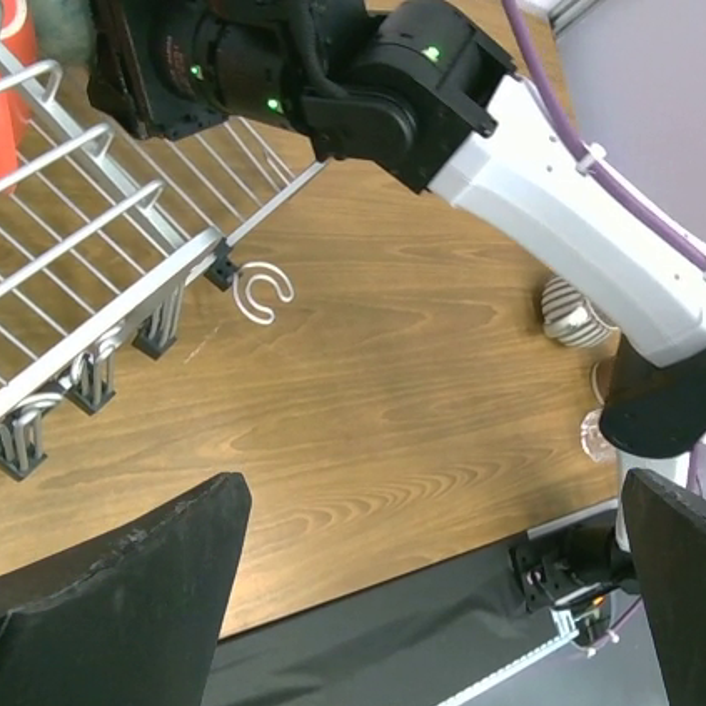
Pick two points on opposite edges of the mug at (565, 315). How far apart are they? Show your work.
Real span: about 8.8 cm
Endpoints: (543, 293), (595, 345)
Span in pixels = sqrt((595 - 543)^2 + (345 - 293)^2) = 74 px
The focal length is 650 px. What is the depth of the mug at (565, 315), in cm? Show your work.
Distance = focal length * real span / span in pixels = 650 * 8.8 / 74 = 77.3 cm
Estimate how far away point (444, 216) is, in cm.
73.7
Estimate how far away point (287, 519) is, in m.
0.540
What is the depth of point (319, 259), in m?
0.614
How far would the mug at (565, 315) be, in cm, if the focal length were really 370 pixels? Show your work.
Distance = focal length * real span / span in pixels = 370 * 8.8 / 74 = 44.0 cm
